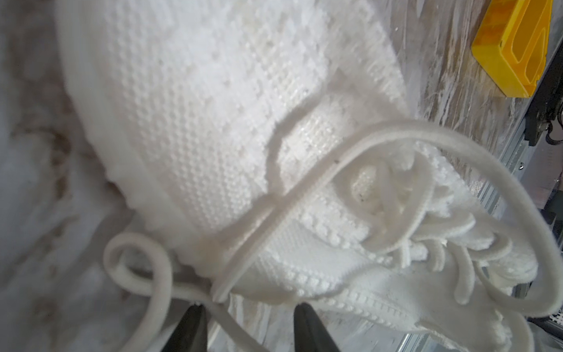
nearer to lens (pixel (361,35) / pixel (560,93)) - pixel (361,35)
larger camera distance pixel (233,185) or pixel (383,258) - pixel (383,258)
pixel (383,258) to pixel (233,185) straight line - 2.3 inches
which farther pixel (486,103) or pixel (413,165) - pixel (486,103)
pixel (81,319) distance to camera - 2.8 inches
